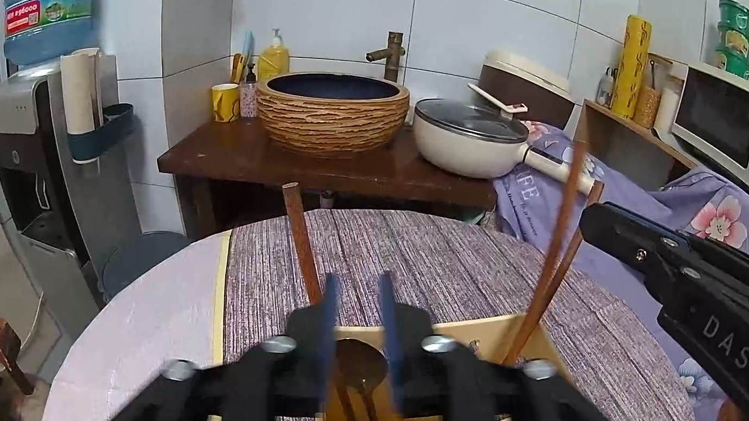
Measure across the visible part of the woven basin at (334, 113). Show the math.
Physical span ≈ 34.7 cm
Edges: (256, 115), (406, 115)
Span in pixels = 406 - 256 = 150 px
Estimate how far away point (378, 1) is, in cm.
90.7
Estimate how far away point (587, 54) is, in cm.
91.5
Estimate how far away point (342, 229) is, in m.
0.510
